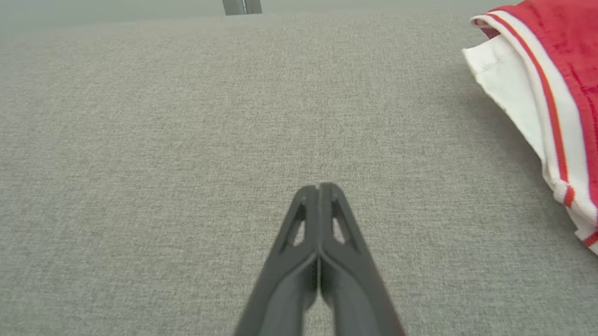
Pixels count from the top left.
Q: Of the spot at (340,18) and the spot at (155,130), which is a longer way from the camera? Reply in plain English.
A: The spot at (340,18), by depth.
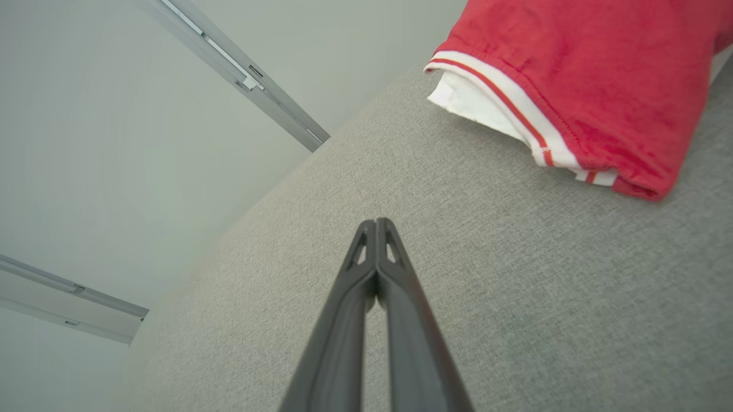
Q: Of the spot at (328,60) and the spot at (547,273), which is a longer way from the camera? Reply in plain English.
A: The spot at (328,60), by depth.
